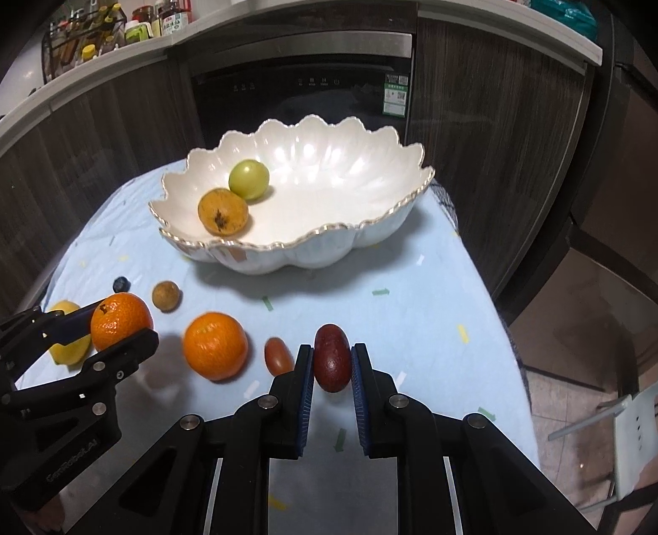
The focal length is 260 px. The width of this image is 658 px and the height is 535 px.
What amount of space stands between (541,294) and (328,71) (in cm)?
61.1

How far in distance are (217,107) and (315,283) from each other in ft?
2.101

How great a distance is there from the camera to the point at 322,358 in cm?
10.8

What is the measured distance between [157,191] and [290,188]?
0.241m

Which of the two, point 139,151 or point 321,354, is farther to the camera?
point 139,151

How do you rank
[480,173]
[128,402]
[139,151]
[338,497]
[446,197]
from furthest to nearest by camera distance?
[139,151] → [480,173] → [446,197] → [128,402] → [338,497]

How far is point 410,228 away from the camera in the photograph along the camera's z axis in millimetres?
252

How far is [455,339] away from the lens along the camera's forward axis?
0.168 metres

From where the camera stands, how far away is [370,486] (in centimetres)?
10.7

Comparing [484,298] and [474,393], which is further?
[484,298]

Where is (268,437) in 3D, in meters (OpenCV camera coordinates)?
(-0.018, 0.048, 0.061)

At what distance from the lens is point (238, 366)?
0.152m

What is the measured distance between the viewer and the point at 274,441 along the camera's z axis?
0.060m

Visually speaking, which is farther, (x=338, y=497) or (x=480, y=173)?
(x=480, y=173)

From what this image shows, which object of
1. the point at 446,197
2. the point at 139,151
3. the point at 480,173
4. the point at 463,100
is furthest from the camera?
the point at 139,151

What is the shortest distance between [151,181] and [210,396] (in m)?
0.425

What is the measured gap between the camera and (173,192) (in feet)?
0.789

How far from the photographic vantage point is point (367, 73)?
0.385 m

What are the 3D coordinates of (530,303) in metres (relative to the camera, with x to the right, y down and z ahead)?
(0.424, 0.068, 0.423)

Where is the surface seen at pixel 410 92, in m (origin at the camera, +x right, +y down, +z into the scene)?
(0.147, -0.322, 0.380)

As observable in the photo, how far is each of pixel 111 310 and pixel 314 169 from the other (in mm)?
293

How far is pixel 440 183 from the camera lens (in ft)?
1.590

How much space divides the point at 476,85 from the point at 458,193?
0.235m
